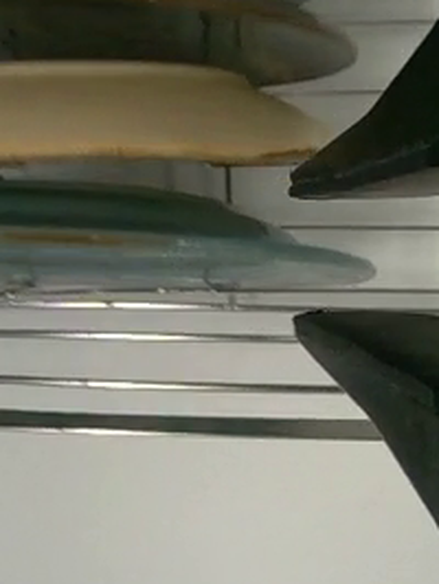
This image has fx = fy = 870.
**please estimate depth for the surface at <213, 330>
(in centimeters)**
43.9 centimetres.

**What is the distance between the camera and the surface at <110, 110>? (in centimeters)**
22.1 centimetres.

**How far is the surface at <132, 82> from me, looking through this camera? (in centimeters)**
23.4 centimetres.

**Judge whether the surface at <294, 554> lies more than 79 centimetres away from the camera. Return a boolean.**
False

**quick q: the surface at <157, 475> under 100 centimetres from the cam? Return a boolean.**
True

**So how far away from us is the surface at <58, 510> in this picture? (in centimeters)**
49.0 centimetres.

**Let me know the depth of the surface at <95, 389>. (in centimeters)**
45.7 centimetres.

